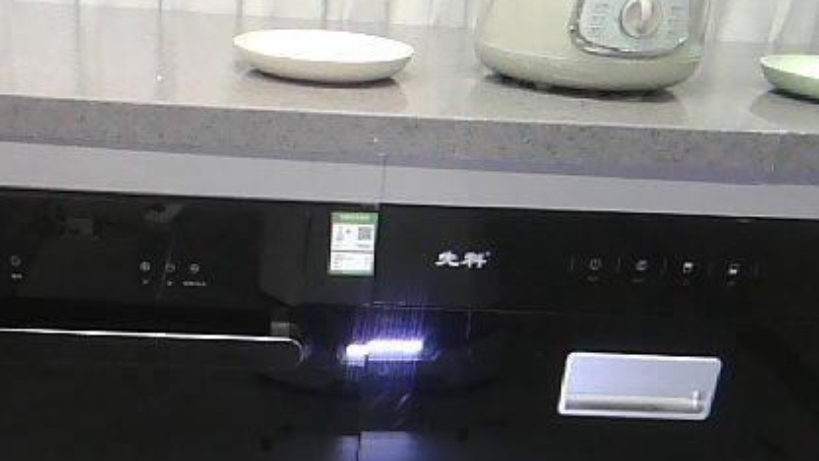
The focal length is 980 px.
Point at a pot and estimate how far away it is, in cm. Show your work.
Location: (613, 24)
Edge pixels: (482, 12), (706, 25)
Apparent size = sqrt((706 - 482)^2 + (25 - 12)^2) = 224 px
Real size: about 23.1 cm
Distance from the camera = focal length * real size / apparent size = 980 * 23.1 / 224 = 101.1 cm
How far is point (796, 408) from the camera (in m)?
1.060
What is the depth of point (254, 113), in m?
0.896
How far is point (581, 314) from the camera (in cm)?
100.7
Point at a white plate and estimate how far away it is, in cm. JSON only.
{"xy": [386, 58], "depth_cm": 109.1}
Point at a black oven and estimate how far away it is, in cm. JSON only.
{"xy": [613, 424], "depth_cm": 106.2}
